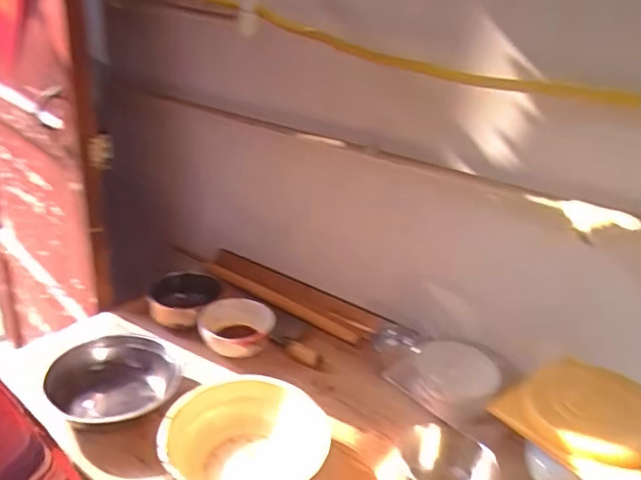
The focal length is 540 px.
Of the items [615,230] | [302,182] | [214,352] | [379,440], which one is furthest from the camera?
[302,182]

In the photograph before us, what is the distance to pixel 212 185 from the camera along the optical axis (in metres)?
1.450

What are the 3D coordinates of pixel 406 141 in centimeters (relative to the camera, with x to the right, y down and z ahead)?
(17.4, -20.0, 108.9)

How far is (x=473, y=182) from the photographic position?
91.9 cm

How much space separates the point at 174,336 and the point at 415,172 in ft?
2.015

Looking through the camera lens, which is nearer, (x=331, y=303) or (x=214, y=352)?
(x=214, y=352)

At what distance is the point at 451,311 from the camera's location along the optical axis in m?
1.087

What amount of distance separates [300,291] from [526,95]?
69.3 cm

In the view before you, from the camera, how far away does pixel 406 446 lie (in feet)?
2.816

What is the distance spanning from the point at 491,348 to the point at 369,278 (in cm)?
31.7

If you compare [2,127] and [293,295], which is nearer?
[293,295]

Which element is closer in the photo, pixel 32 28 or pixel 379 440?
pixel 379 440

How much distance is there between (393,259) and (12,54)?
1091mm

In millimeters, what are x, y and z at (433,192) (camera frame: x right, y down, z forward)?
(208, -88, 991)

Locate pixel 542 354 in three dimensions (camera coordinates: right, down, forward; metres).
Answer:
(0.398, 0.205, 0.961)

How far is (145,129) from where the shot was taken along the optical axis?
148.5 centimetres

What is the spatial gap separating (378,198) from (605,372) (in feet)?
1.696

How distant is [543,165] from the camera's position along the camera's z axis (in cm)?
85.8

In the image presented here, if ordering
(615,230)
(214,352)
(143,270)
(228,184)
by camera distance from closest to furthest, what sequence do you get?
1. (615,230)
2. (214,352)
3. (228,184)
4. (143,270)

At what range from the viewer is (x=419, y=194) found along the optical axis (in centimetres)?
102.3

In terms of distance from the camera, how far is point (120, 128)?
147.3cm

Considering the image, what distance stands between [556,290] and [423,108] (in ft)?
1.286

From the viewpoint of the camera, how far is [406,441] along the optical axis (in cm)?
86.1
